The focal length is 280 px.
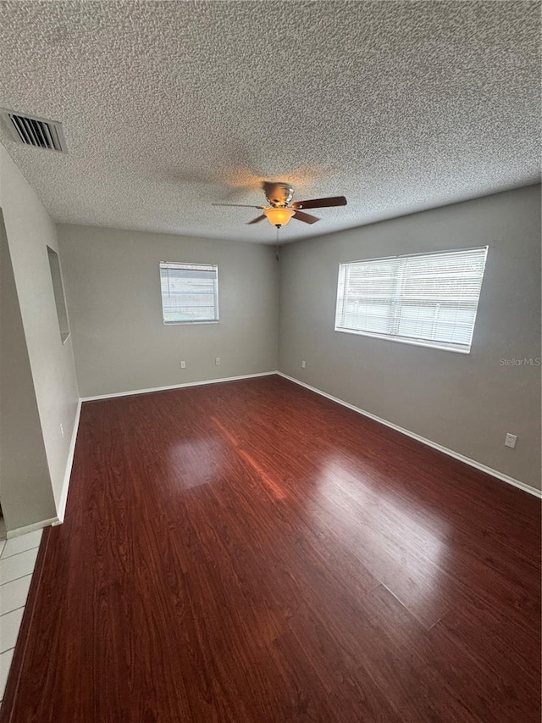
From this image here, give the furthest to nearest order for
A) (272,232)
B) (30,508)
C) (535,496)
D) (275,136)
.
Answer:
(272,232)
(535,496)
(30,508)
(275,136)

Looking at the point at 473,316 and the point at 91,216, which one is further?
the point at 91,216

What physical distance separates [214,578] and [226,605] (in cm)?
16

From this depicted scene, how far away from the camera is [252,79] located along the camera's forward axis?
1.09m

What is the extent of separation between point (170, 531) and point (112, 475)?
35.2 inches

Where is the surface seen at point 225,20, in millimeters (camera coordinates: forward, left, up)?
(845, 138, 1039)

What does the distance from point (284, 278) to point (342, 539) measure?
4.20 m

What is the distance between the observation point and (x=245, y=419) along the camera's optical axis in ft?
11.7

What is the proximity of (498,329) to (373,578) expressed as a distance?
2.20 metres

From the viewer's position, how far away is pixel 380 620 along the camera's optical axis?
1.37 m

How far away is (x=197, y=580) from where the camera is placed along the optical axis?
1553mm

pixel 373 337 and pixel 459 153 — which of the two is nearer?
pixel 459 153

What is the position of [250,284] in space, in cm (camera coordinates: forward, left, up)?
(494, 37, 138)

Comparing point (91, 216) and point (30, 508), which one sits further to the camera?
point (91, 216)

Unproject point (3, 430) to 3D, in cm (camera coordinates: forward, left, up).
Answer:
(169, 163, -42)

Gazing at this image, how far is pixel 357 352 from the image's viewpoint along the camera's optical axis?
3766 millimetres

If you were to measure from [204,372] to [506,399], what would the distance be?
404 centimetres

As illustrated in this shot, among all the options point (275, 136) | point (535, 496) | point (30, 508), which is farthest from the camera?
point (535, 496)

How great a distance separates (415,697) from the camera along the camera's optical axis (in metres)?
1.10

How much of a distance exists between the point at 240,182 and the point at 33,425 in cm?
223

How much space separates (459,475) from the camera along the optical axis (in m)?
2.48

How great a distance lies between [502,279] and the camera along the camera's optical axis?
2.33 metres

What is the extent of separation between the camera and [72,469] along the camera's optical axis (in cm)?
248
